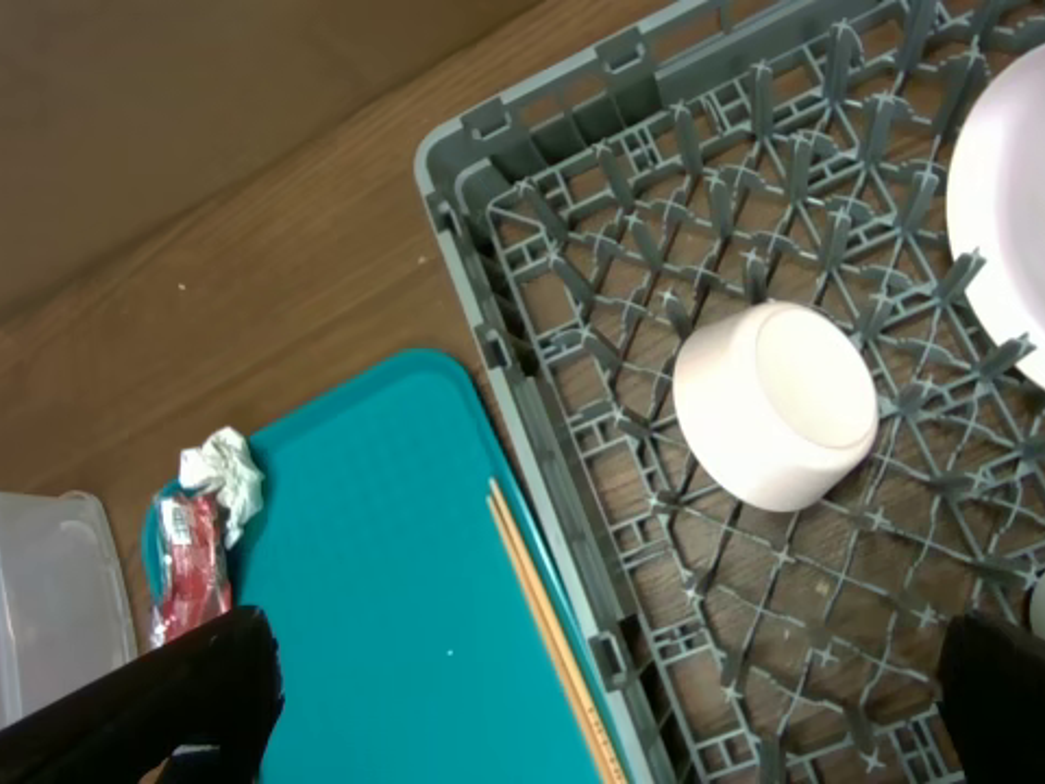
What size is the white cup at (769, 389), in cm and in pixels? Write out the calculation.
Physical size: about 10.7 cm
Opposite edges: (732, 315), (822, 495)
Size in the image = sqrt((822 - 732)^2 + (495 - 315)^2) = 201 px
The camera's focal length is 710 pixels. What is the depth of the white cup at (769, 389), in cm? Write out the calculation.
Distance from the camera = focal length * physical size / size in the image = 710 * 10.7 / 201 = 37.8 cm
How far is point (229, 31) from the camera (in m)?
0.488
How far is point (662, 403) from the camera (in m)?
0.482
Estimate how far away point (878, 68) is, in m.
0.475
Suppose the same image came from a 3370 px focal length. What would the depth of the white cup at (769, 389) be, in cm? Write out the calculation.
Distance from the camera = focal length * physical size / size in the image = 3370 * 10.7 / 201 = 179.4 cm
